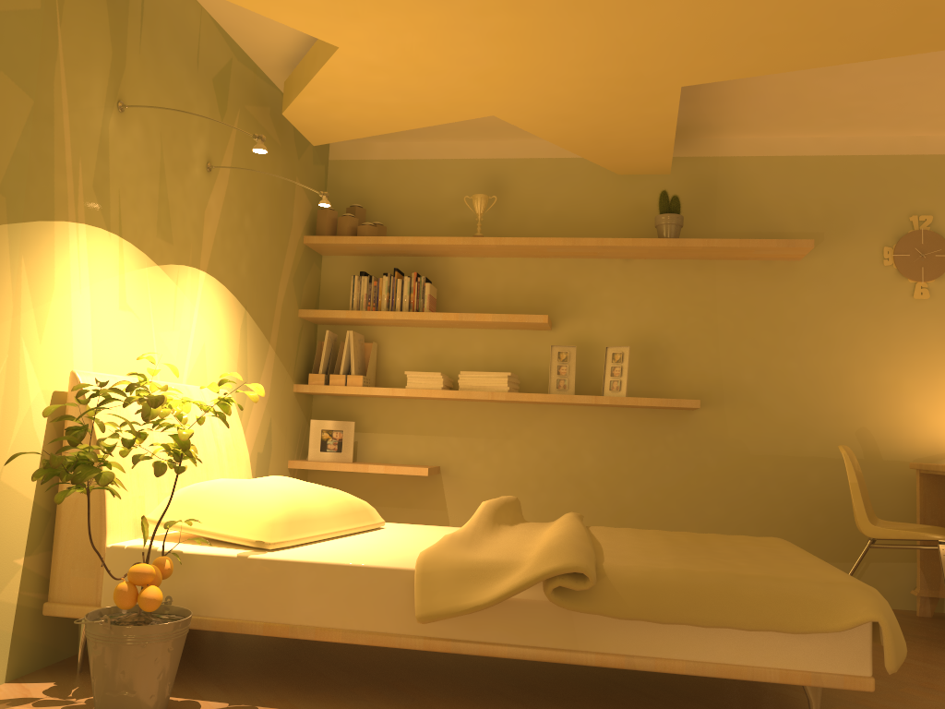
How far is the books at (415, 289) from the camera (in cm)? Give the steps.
Edges: (416, 272), (414, 311)
True size: about 21.4 cm
Size in the image = sqrt((416 - 414)^2 + (311 - 272)^2) = 39 px
Focal length: about 820 px
Depth = focal length * true size / size in the image = 820 * 21.4 / 39 = 449.9 cm
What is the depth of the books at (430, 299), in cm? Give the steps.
Edges: (430, 282), (429, 312)
True size: about 15.7 cm
Size in the image = sqrt((430 - 429)^2 + (312 - 282)^2) = 30 px
Depth = focal length * true size / size in the image = 820 * 15.7 / 30 = 429.1 cm
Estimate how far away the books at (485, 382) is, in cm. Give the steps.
Edges: (458, 381), (518, 382)
True size: about 31.7 cm
Size in the image = sqrt((518 - 458)^2 + (382 - 381)^2) = 60 px
Depth = focal length * true size / size in the image = 820 * 31.7 / 60 = 433.2 cm
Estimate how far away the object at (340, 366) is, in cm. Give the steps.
Edges: (348, 337), (336, 385)
True size: about 26.9 cm
Size in the image = sqrt((348 - 336)^2 + (385 - 337)^2) = 49 px
Depth = focal length * true size / size in the image = 820 * 26.9 / 49 = 450.2 cm
